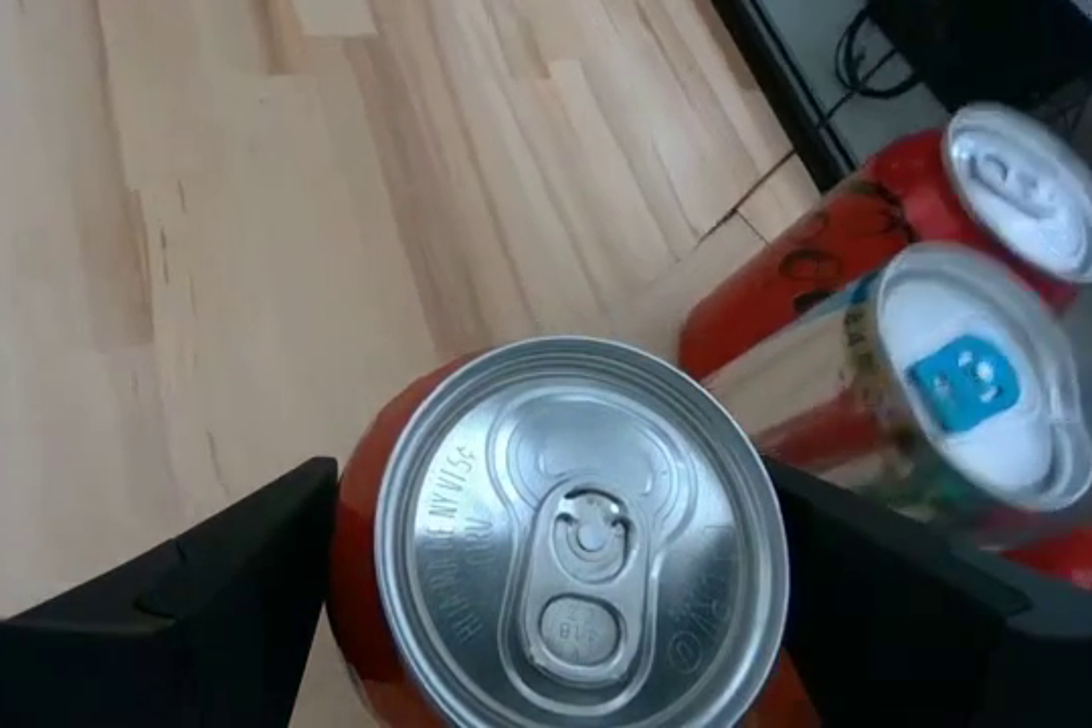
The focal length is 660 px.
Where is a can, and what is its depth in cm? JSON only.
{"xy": [563, 569], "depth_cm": 7.9}
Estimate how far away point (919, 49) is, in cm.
196.1
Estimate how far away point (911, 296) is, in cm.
12.2
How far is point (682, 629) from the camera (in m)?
0.08
